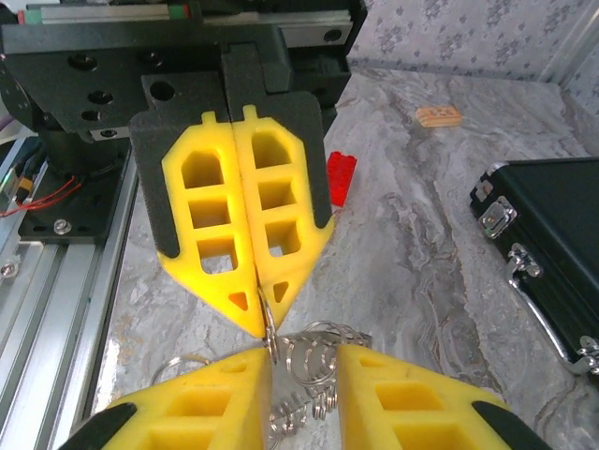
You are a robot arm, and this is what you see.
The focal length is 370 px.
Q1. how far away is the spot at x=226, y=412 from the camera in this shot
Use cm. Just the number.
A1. 6.2

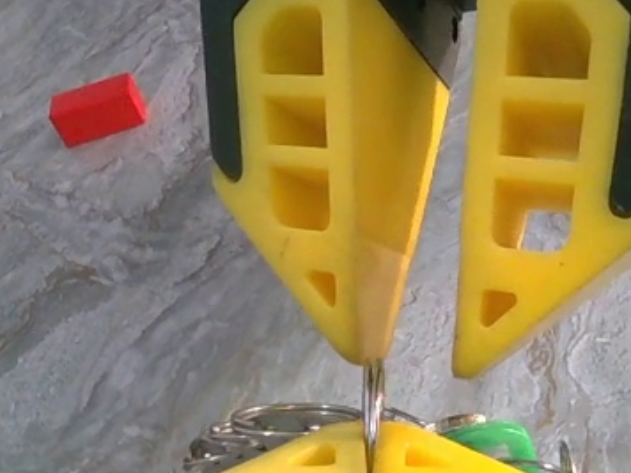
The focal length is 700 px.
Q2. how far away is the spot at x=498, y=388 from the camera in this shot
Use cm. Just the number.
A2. 30.1

